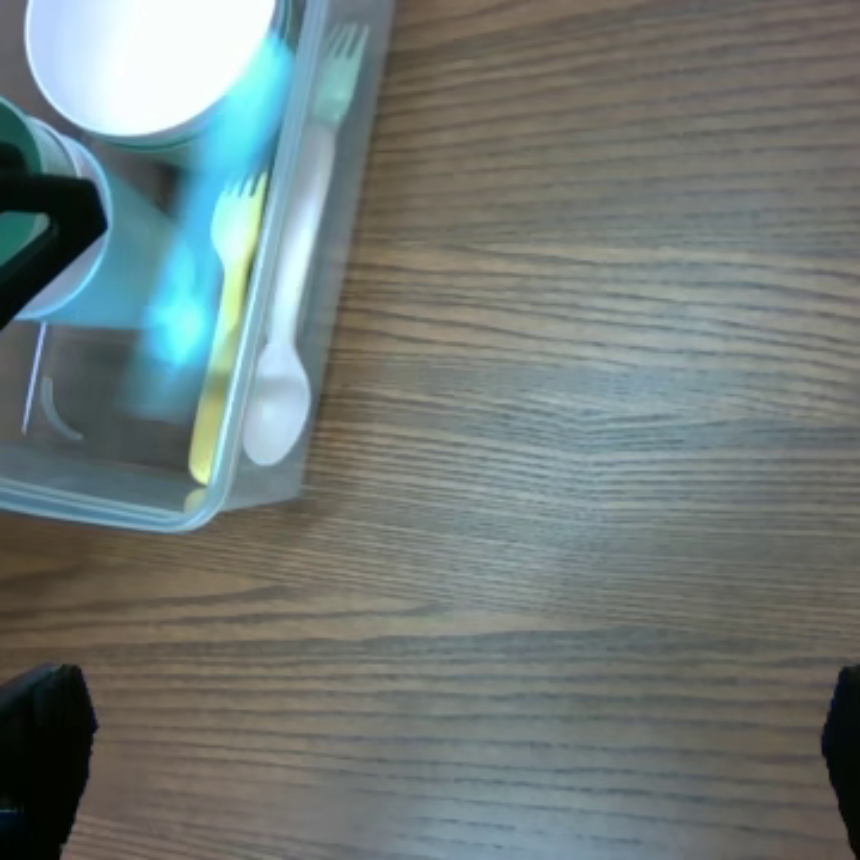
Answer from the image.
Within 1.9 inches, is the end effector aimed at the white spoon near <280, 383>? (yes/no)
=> no
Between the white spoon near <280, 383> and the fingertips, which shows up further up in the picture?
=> the white spoon near <280, 383>
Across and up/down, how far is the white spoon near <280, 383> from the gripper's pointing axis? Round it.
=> left: 6 centimetres, down: 4 centimetres
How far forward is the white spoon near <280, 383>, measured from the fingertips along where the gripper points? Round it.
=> 20 centimetres
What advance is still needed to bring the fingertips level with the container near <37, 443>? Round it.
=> 28 centimetres
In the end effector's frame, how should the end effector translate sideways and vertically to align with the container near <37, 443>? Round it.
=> left: 21 centimetres, down: 10 centimetres
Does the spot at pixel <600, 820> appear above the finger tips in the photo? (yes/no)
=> no
